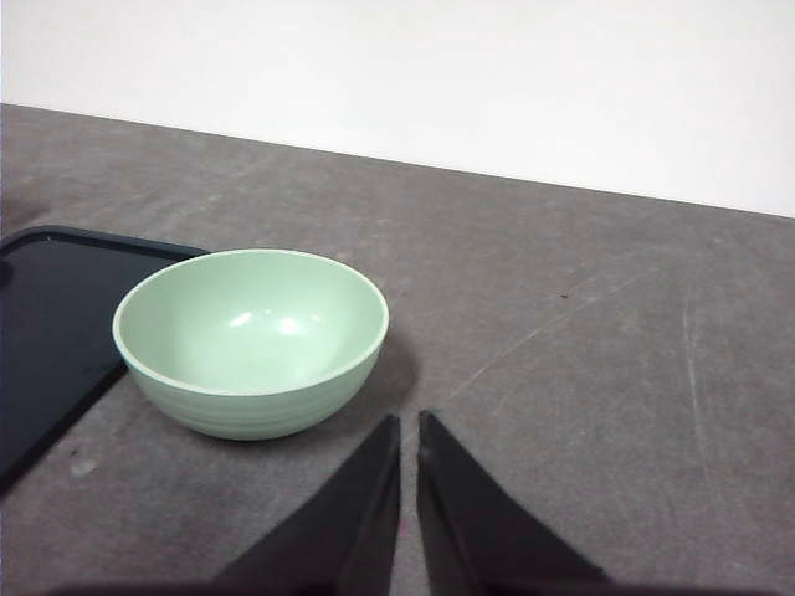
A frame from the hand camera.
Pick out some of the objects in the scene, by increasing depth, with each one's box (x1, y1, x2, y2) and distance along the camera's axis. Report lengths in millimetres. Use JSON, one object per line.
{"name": "light green bowl", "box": [113, 250, 389, 440], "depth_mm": 353}
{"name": "black tray", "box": [0, 226, 206, 493], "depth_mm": 386}

